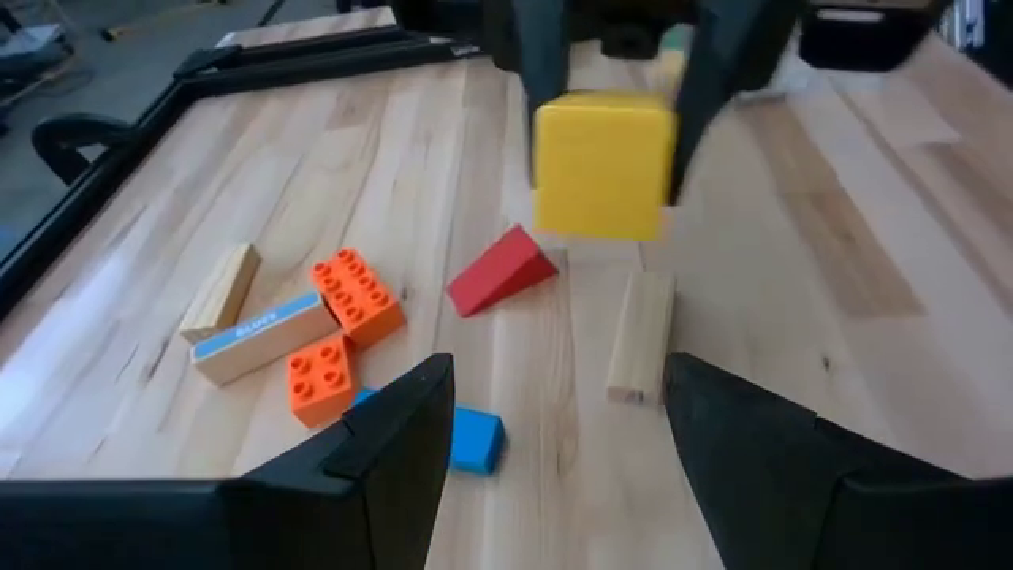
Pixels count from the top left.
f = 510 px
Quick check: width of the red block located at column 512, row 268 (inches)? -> 1.1 inches or so.
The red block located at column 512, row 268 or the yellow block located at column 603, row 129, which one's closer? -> The yellow block is the nearer one.
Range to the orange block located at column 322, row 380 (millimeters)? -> Estimated at 257 millimeters.
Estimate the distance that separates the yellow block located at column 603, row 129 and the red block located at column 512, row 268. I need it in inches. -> About 7.0 inches apart.
